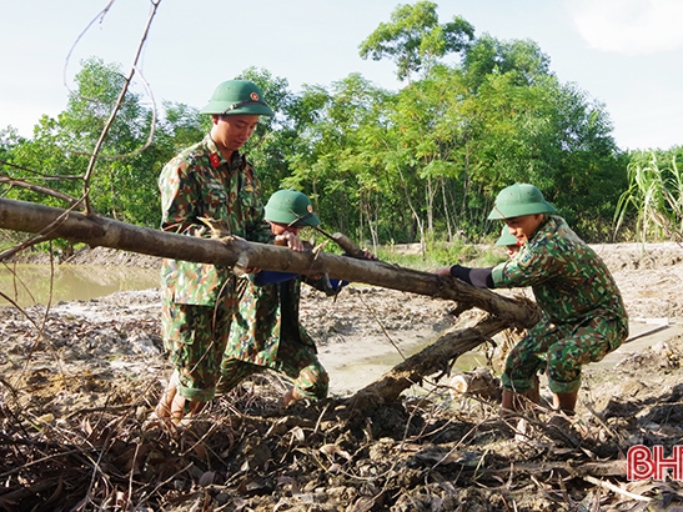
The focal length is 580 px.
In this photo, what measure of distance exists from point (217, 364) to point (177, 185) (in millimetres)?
911

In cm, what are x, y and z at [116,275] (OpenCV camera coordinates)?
(-766, 66, 2003)

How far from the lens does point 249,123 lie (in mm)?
2914

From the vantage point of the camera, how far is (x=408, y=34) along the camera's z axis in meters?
26.9

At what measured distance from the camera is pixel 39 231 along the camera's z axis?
1827 millimetres

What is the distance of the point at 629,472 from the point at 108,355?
182 inches

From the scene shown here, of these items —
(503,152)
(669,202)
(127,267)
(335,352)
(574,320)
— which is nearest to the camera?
(574,320)

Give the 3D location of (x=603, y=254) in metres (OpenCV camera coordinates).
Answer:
(6.53, -0.05, 14.33)

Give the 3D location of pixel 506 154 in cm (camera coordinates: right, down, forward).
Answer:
(567, -350, 1986)

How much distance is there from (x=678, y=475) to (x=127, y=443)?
2.28 m

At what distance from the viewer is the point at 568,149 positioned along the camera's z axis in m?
25.1

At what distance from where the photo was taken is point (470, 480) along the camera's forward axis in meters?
2.42

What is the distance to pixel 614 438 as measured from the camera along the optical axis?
8.82 ft

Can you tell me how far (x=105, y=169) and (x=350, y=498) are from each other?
938 inches

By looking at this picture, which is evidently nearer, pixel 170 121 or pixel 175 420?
pixel 175 420

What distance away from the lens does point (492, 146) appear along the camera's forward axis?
19.1 m

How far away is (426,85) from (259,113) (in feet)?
53.4

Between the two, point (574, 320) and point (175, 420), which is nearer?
point (175, 420)

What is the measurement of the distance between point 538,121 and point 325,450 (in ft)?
63.6

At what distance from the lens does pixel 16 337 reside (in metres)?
5.71

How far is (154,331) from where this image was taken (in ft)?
21.2

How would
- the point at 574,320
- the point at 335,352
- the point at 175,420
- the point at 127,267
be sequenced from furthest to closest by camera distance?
the point at 127,267 > the point at 335,352 > the point at 574,320 > the point at 175,420

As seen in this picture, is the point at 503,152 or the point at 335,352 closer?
the point at 335,352
